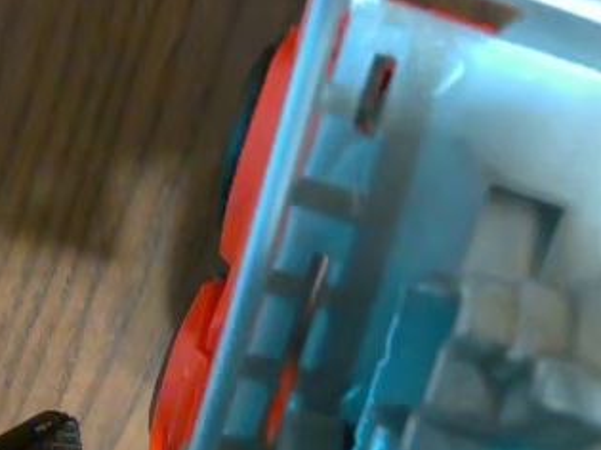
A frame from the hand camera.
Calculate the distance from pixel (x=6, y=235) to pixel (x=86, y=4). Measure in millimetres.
50 millimetres.

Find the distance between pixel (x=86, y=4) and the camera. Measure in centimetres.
11.3 centimetres.

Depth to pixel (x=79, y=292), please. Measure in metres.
0.130 metres.

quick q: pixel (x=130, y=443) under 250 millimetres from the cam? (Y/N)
Y.

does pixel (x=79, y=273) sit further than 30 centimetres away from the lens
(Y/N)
N.

